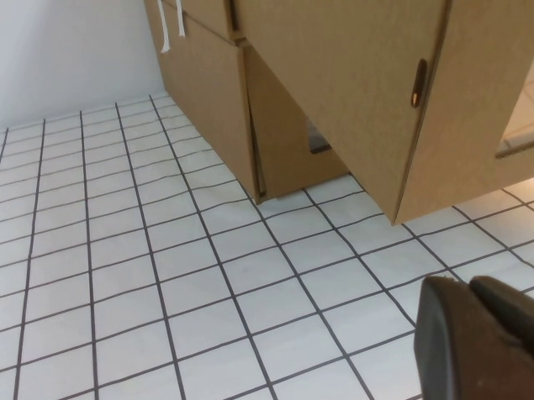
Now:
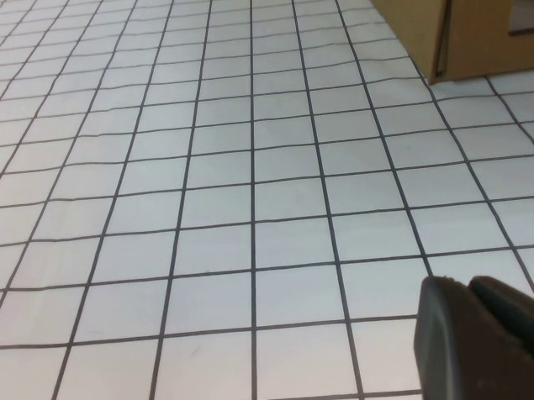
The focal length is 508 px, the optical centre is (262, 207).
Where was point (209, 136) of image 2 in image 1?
[44, 296]
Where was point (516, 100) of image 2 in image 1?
[331, 207]
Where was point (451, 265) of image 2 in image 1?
[295, 389]
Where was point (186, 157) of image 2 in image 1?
[20, 326]
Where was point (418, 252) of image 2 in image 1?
[263, 381]
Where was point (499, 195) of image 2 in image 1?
[328, 303]
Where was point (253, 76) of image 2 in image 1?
[89, 221]
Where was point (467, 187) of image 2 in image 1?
[300, 302]
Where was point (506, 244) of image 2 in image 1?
[340, 354]
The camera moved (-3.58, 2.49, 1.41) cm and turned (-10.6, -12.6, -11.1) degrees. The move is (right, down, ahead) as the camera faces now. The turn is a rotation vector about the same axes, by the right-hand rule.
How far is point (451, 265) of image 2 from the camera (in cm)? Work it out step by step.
Match in image 1: (295, 389)
Lens distortion: small
Corrected for the turn = (295, 389) rotated by (10.6, 12.6, 11.1) degrees = (379, 306)
Parallax in x = 379 - 451 = -72 px
Pixels from centre = 379 - 262 = 117 px
Depth = (focal length · move right - pixels from centre · move ahead) / parallax = (508 · (-3.58) - 117 · 1.41) / (-72) = (-1818.64 - 164.97) / (-72) = -1983.61 / (-72) = 27.6 cm
